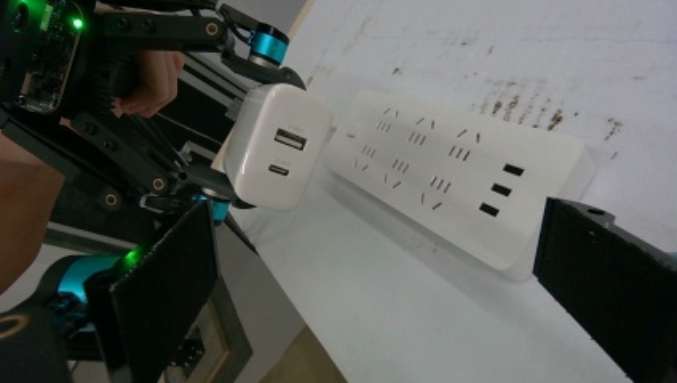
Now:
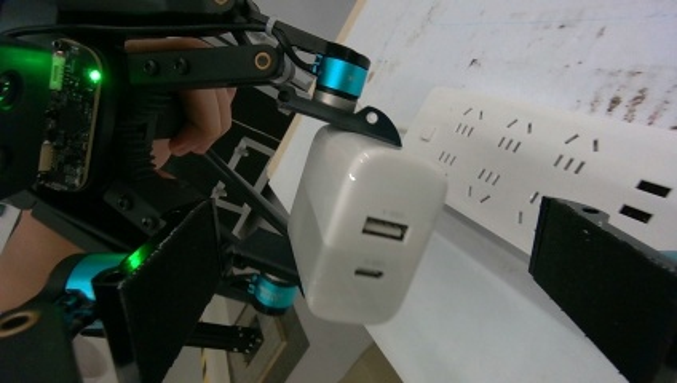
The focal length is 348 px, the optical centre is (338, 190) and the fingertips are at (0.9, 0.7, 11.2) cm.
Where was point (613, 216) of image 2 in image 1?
[488, 192]
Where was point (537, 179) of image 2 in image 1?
[436, 166]
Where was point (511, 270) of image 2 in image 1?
[419, 246]
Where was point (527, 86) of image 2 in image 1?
[436, 92]
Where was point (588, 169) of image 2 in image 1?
[472, 157]
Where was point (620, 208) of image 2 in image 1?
[491, 186]
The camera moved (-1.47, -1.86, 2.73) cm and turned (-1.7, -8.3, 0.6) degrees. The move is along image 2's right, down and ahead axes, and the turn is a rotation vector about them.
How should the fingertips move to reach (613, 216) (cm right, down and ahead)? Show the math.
Match in image 1: (488, 192)
Lens distortion: small
Without the rotation = (488, 192) rotated by (1.7, 8.3, -0.6) degrees = (552, 179)
Parallax in x = 552 − 613 = -61 px
Pixels from centre = 552 − 338 = 214 px
Depth = (focal length × move right − pixels from centre × move ahead) / parallax = (348 × (-1.47) − 214 × 2.73) / (-61) = (-511.56 − 584.22) / (-61) = -1095.78 / (-61) = 18.0 cm
Right of the camera ≈ 14.4 cm
Down from the camera ≈ 1.3 cm
Offset = (right, down, depth) − fingertips = (14.4, 1.3, 18.0) − (0.9, 0.7, 11.2) = (13.5, 0.6, 6.8) cm
Between the fingers? no
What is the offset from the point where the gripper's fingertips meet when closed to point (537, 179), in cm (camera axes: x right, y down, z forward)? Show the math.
Match in image 1: (436, 166)
Lens distortion: small
Without the rotation = (436, 166) rotated by (1.7, 8.3, -0.6) degrees = (493, 153)
Parallax in x = 493 − 537 = -44 px
Pixels from centre = 493 − 338 = 155 px
Depth = (focal length × move right − pixels from centre × move ahead) / parallax = (348 × (-1.47) − 155 × 2.73) / (-44) = (-511.56 − 423.15) / (-44) = -934.71 / (-44) = 21.2 cm
Right of the camera = (x − centre x) × depth / focal length = (537 − 338) × 21.2 / 348 = 12.1 cm
Down from the camera = (y − centre y) × depth / focal length = (179 − 190) × 21.2 / 348 = -0.7 cm
Offset = (right, down, depth) − fingertips = (12.1, -0.7, 21.2) − (0.9, 0.7, 11.2) = (11.2, -1.4, 10.0) cm
Between the fingers? no
